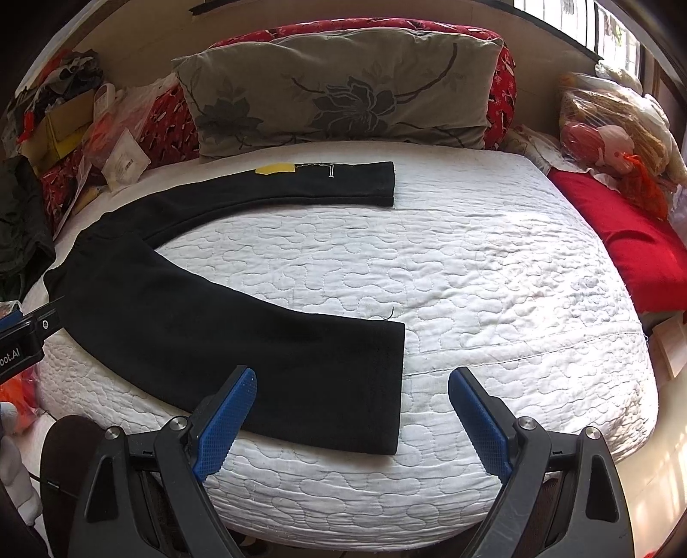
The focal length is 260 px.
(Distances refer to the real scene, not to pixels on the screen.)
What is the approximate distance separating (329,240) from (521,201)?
0.998ft

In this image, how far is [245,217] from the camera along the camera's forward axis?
0.290 m

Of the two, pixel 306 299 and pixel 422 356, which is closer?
pixel 422 356

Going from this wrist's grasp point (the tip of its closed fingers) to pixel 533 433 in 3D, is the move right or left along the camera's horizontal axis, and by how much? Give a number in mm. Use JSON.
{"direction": "right", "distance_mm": 57}

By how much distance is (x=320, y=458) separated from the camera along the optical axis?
15.8 cm

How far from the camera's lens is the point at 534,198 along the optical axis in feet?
1.101

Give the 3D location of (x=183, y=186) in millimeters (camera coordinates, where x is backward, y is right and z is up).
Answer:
(-346, -274, 179)

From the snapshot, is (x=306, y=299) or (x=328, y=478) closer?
(x=328, y=478)

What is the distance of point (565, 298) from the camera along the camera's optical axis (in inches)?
8.52

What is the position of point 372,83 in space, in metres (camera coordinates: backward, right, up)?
(-0.368, 0.040, 0.389)

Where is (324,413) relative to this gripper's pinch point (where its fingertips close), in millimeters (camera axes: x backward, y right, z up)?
(-41, -19, -46)

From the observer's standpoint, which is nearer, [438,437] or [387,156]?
[438,437]

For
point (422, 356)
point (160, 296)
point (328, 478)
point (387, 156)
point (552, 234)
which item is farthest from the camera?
point (387, 156)

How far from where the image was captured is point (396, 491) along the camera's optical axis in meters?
0.146

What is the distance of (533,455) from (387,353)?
0.137 meters

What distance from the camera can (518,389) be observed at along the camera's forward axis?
0.560ft

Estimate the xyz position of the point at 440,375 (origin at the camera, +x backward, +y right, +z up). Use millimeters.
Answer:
(-185, 68, -61)

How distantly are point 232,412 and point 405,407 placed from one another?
12.6 cm

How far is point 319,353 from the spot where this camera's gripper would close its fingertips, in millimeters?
67

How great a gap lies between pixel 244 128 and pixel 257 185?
255mm

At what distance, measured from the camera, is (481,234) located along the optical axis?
0.276 metres

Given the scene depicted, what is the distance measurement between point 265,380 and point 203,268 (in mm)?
144

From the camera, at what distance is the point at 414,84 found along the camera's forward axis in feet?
1.197

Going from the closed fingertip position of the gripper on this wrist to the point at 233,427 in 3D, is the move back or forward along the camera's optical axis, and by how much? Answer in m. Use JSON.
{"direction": "back", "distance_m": 0.043}

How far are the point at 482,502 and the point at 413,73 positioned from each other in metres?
0.604

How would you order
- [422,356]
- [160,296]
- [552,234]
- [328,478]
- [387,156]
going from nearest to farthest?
[328,478]
[422,356]
[160,296]
[552,234]
[387,156]

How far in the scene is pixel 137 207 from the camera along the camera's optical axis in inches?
12.60
